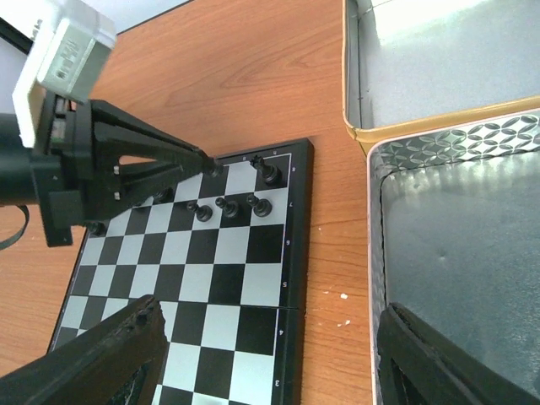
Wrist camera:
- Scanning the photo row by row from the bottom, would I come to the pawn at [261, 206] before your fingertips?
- No.
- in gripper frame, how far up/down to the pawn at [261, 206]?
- 5.5 centimetres down.
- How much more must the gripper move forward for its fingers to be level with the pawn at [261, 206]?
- 16.7 centimetres.
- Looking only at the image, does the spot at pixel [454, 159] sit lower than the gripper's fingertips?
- No.
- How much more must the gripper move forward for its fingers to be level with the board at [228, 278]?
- 13.8 centimetres.
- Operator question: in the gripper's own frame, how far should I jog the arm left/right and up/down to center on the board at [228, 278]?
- 3.7 centimetres to the left, 10.6 centimetres down.
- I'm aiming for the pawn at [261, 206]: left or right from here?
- Left.
